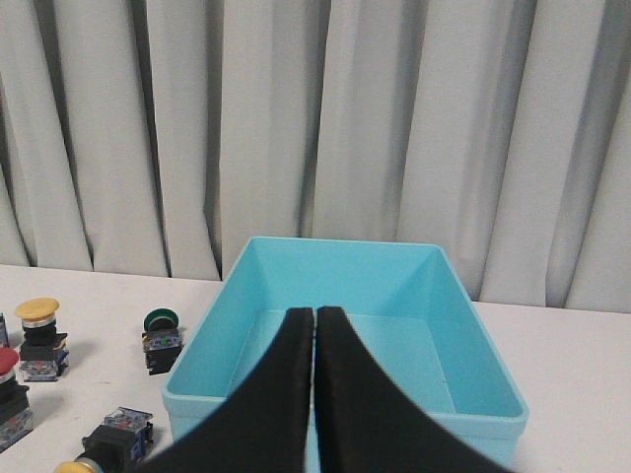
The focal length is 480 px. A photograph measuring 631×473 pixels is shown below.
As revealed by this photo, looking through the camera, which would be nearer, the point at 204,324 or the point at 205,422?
the point at 205,422

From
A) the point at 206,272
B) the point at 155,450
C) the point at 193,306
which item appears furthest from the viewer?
the point at 206,272

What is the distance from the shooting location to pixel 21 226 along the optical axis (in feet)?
2.366

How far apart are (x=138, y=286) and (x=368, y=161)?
1.194ft

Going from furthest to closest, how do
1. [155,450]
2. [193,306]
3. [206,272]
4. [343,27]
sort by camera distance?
[206,272] > [193,306] > [343,27] > [155,450]

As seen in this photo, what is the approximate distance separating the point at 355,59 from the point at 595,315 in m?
0.460

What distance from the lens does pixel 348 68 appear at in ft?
1.841

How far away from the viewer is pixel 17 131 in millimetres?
638

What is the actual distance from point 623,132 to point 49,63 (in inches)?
27.68

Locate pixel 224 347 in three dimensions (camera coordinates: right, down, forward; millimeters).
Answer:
(-85, 118, 471)

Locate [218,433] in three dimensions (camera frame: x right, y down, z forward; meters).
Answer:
(-0.012, 0.027, 0.064)

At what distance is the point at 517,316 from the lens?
642mm

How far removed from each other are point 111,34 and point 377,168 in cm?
35.9

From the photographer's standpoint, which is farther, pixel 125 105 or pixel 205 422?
pixel 125 105

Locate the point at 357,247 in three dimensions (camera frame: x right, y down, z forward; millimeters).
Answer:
(55, 28, 593)

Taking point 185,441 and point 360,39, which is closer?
point 185,441

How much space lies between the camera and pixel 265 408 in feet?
0.234

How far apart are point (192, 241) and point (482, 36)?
1.464 feet

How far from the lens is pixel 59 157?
25.88 inches

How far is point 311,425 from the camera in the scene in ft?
0.796

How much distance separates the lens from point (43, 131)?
2.098 ft

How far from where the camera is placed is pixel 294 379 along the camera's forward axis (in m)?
0.080
